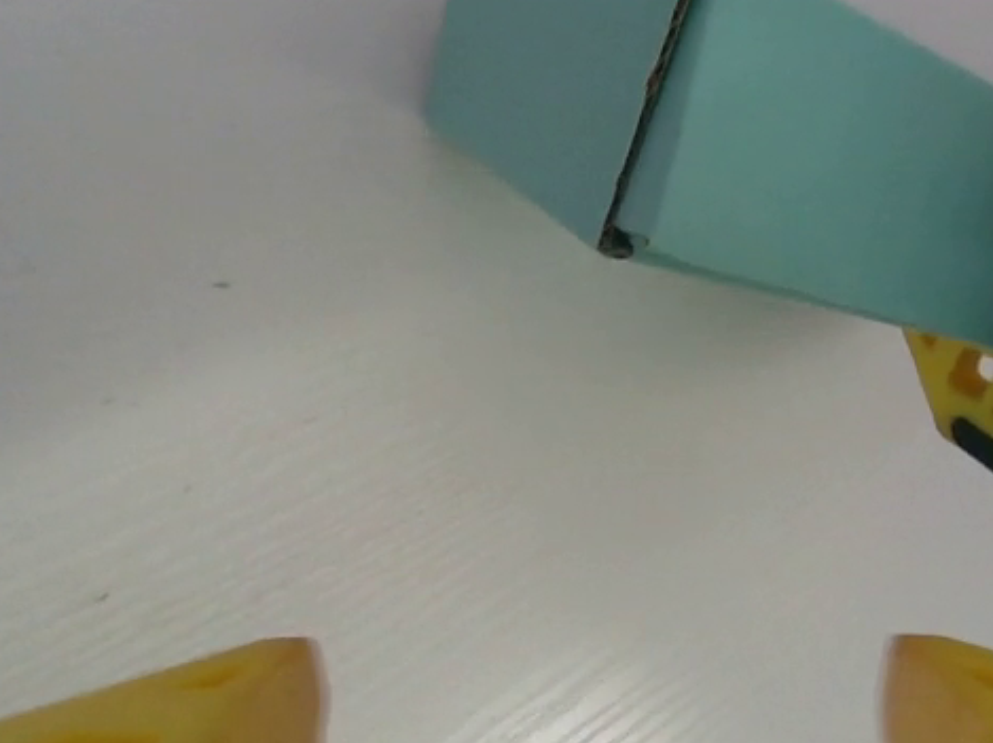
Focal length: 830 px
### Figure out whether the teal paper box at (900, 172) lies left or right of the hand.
right

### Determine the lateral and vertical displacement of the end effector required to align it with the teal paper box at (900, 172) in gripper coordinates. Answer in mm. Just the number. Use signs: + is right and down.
43, -47

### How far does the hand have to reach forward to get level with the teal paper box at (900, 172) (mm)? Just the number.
47

